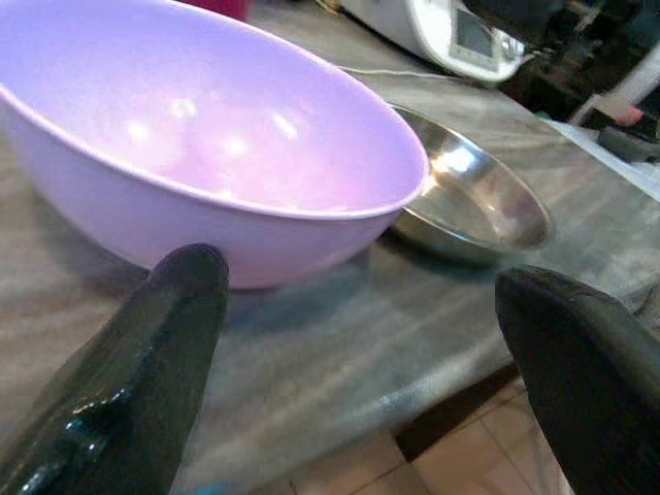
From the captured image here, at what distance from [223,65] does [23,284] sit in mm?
122

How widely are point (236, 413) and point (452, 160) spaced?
9.47 inches

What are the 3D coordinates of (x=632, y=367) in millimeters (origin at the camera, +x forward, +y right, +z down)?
(61, 44, 17)

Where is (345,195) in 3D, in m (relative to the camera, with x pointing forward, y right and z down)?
(0.194, 0.005, -0.025)

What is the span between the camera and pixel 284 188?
7.74 inches

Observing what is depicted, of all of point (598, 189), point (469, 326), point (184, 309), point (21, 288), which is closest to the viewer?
point (184, 309)

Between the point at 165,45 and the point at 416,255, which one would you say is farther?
the point at 416,255

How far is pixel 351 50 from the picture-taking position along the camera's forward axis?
487 millimetres

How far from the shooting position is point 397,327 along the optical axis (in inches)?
7.02

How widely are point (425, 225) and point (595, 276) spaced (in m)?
0.171

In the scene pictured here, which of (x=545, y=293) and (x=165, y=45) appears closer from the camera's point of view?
(x=545, y=293)

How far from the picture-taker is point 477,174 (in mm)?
307

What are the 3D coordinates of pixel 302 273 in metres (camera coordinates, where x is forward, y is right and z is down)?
(0.138, -0.011, 0.008)

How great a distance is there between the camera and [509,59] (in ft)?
2.181

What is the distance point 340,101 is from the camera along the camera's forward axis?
198 mm

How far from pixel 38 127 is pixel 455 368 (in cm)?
16.3

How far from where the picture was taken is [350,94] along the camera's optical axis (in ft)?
0.643

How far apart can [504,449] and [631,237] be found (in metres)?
0.820

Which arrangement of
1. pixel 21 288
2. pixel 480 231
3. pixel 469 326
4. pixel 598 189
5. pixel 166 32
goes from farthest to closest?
pixel 598 189 > pixel 480 231 > pixel 469 326 > pixel 166 32 > pixel 21 288

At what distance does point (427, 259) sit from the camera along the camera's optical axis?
0.736ft

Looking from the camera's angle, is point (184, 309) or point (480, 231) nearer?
point (184, 309)

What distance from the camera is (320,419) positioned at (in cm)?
13.3

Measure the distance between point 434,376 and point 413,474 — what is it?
0.855m
